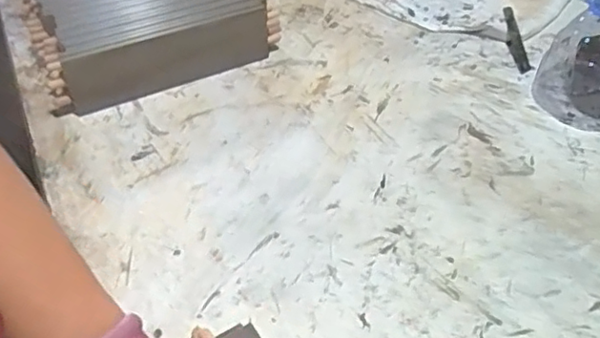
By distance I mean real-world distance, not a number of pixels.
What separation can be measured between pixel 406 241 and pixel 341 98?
7.71 inches

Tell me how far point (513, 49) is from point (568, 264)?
30.4 cm

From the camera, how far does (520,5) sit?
0.725m

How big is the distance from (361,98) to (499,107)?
0.476 ft

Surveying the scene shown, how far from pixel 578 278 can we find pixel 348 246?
180mm

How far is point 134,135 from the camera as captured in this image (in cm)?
58.3

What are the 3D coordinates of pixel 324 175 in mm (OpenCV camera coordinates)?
(24, 5, 537)

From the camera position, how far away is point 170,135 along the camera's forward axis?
22.86 inches

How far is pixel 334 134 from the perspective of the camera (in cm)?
57.3

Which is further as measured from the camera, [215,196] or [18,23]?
[18,23]

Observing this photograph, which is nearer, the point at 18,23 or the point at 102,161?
the point at 102,161

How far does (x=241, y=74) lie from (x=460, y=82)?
24.3 cm

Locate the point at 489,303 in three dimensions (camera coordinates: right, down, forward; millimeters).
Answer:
(142, 99, 434)

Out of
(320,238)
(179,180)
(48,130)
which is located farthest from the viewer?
(48,130)

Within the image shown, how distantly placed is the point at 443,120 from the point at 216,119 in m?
0.229

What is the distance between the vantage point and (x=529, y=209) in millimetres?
494

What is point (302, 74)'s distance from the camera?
648 mm

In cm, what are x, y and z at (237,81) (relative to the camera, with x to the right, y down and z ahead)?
(-6.6, -9.6, 64.1)

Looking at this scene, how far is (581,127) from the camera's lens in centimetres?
55.4

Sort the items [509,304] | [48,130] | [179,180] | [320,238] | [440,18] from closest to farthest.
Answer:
1. [509,304]
2. [320,238]
3. [179,180]
4. [48,130]
5. [440,18]

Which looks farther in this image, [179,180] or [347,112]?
[347,112]

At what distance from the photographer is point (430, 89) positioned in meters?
0.619

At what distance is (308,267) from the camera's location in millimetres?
464
